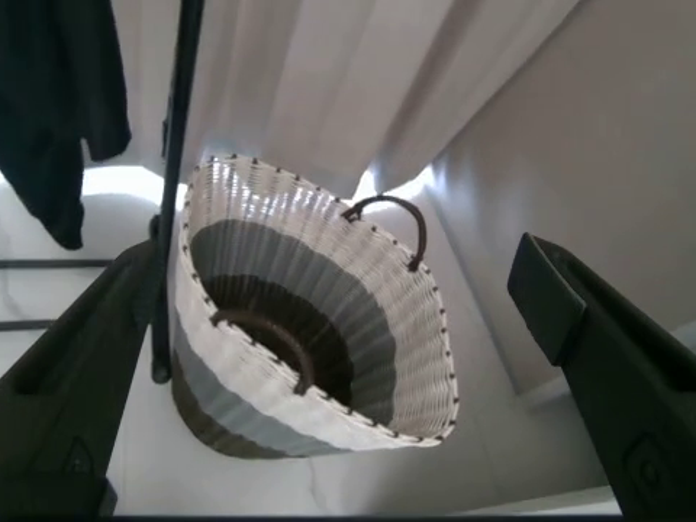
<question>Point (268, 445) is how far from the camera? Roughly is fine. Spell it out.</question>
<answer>Seventy-nine centimetres.</answer>
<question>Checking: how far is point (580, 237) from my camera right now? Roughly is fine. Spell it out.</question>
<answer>One hundred eighteen centimetres.</answer>
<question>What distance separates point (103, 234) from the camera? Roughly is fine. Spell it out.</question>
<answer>One hundred six centimetres.</answer>
